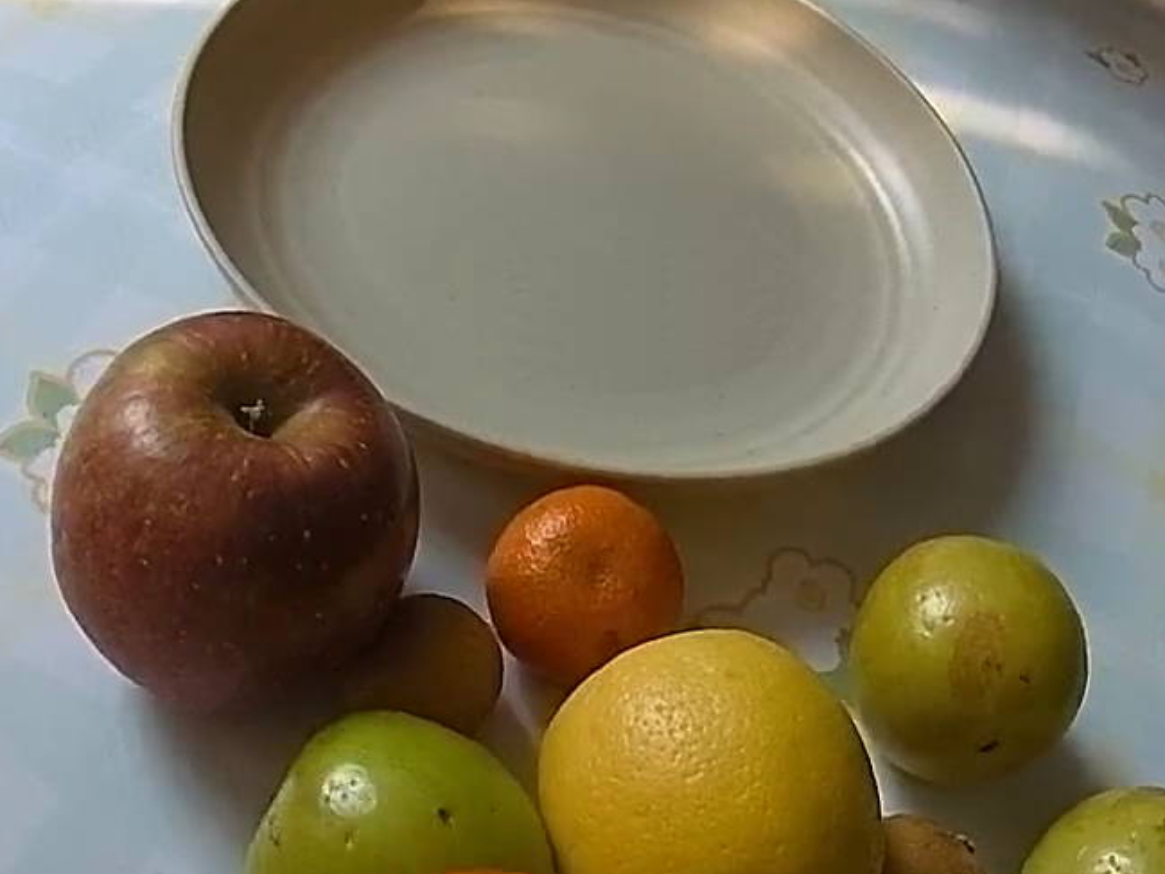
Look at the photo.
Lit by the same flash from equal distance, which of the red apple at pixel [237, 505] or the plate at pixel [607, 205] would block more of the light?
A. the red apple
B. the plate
B. the plate
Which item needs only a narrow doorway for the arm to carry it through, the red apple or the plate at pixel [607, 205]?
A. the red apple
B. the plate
A. the red apple
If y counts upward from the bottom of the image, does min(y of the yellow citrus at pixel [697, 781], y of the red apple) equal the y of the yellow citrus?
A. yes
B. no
A. yes
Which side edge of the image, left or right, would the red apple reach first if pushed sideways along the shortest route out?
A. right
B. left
B. left
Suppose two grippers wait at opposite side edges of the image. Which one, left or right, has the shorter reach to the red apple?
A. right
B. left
B. left
